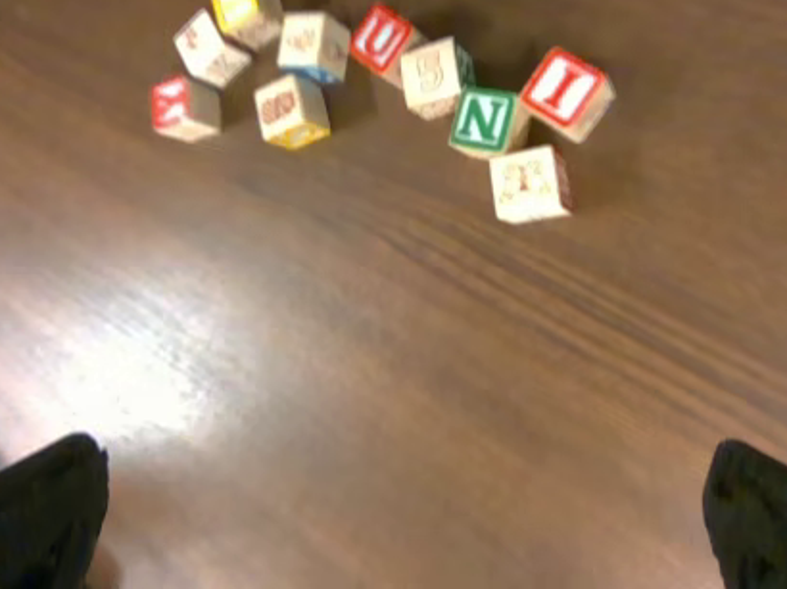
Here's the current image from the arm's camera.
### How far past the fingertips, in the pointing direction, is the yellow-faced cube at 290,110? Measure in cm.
28.2 cm

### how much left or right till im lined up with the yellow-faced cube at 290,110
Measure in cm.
Left by 6.6 cm

